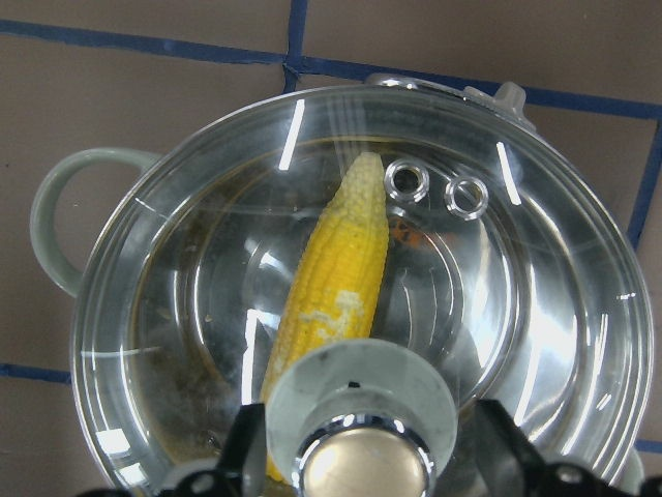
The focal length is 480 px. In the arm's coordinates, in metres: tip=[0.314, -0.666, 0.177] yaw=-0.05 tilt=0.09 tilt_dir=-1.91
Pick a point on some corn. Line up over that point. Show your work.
Corn: at (334, 292)
Spot straight below the gripper: (369, 425)
Offset right in the image ≈ -0.014 m
Offset up in the image ≈ 0.021 m
Image right, in the arm's axes = (cos(yaw), sin(yaw)) = (cos(-0.05), sin(-0.05)) = (0.999, -0.050)
Image up, in the arm's axes = (-sin(yaw), cos(yaw)) = (0.050, 0.999)
Move = offset right * image right + offset up * image up = -0.014 * (0.999, -0.050) + 0.021 * (0.050, 0.999) = (-0.013, 0.022) m
New position = tip + move = (0.314, -0.666) + (-0.013, 0.022) = (0.301, -0.644) m
Distance to move = sqrt((-0.013)^2 + 0.022^2) = 0.026 m
Lined up to begin with (within 0.02 m)? 0.026 >= 0.02, so no
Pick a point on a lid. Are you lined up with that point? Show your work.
Lid: at (513, 289)
Spot straight below the gripper: (369, 425)
Offset right in the image ≈ 0.081 m
Offset up in the image ≈ 0.018 m
Image right, in the arm's axes = (cos(yaw), sin(yaw)) = (cos(-0.05), sin(-0.05)) = (0.999, -0.050)
Image up, in the arm's axes = (-sin(yaw), cos(yaw)) = (0.050, 0.999)
Move = offset right * image right + offset up * image up = 0.081 * (0.999, -0.050) + 0.018 * (0.050, 0.999) = (0.082, 0.014) m
New position = tip + move = (0.314, -0.666) + (0.082, 0.014) = (0.396, -0.652) m
Distance to move = sqrt(0.082^2 + 0.014^2) = 0.083 m
Lined up (within 0.02 m)? 0.083 >= 0.02, so no
